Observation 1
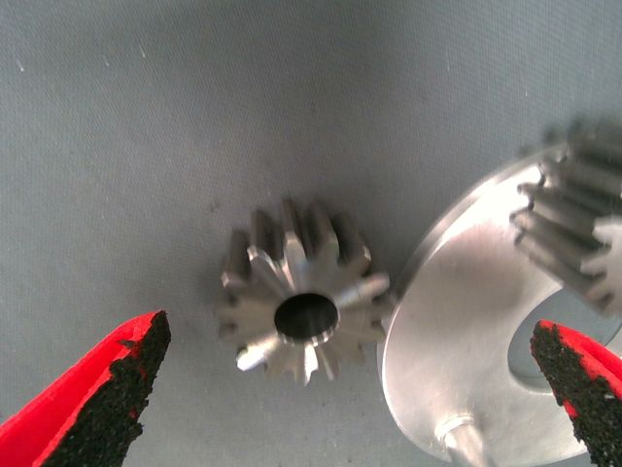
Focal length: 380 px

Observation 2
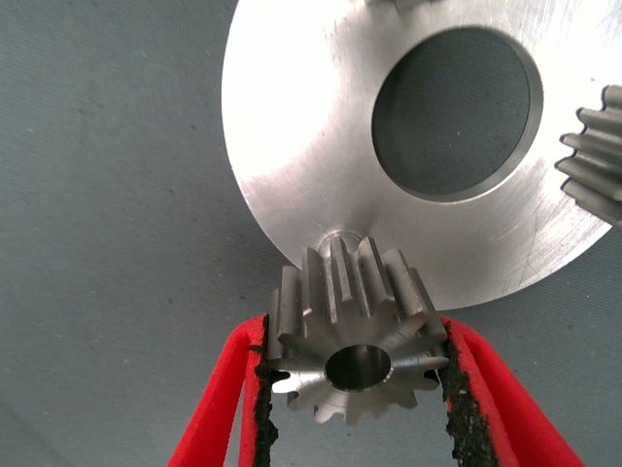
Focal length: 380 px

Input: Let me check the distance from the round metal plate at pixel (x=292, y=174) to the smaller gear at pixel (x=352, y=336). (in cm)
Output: 6.1 centimetres
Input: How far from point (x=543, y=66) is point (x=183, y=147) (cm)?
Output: 11.4 centimetres
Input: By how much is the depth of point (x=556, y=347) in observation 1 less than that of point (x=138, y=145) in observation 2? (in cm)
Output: 3.6 centimetres
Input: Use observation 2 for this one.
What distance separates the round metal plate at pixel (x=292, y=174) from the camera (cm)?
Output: 12.2 centimetres
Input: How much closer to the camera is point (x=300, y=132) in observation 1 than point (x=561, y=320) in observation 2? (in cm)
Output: 6.6 centimetres
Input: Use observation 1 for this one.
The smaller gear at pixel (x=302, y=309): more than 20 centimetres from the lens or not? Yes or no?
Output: no
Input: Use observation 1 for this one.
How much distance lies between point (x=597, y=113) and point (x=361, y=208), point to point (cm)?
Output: 7.3 centimetres
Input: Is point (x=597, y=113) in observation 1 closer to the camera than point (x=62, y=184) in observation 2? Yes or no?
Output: yes
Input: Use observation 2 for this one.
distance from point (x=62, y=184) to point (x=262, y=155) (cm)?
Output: 7.2 centimetres
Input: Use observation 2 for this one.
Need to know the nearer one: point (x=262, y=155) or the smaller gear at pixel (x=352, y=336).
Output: the smaller gear at pixel (x=352, y=336)
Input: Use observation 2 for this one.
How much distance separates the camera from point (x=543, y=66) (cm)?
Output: 11.1 centimetres
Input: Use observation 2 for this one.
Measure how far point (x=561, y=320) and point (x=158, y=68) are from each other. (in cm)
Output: 18.3 centimetres
